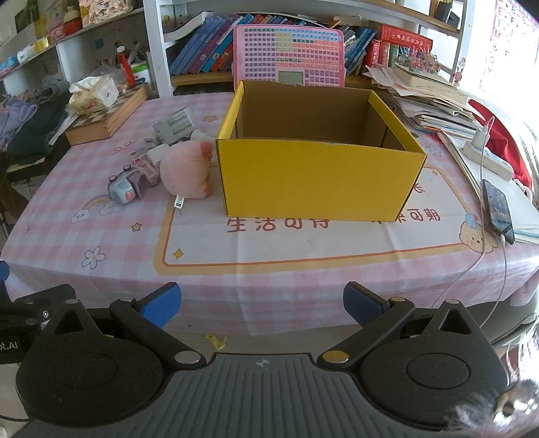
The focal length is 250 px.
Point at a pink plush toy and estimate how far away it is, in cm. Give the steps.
Pixel: (185, 170)
Endpoints: (184, 197), (186, 140)
Span in the image = sqrt((186 - 184)**2 + (197 - 140)**2) = 57 px
Real span ~ 7.8 cm
Depth = focal length * real span / span in the image = 250 * 7.8 / 57 = 34.2 cm
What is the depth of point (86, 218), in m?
0.339
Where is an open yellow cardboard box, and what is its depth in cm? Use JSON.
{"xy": [317, 179], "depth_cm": 27.9}
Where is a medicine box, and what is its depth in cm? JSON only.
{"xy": [175, 126], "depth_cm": 41.2}
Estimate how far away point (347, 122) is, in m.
0.429
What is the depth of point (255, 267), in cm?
28.7
